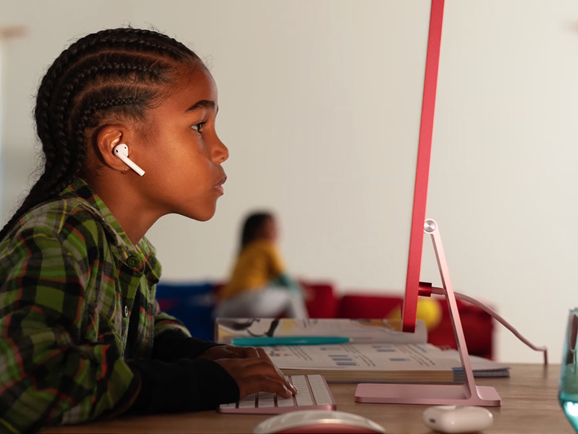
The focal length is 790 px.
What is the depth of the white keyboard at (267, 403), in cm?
84.9
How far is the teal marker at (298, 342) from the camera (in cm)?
125.1
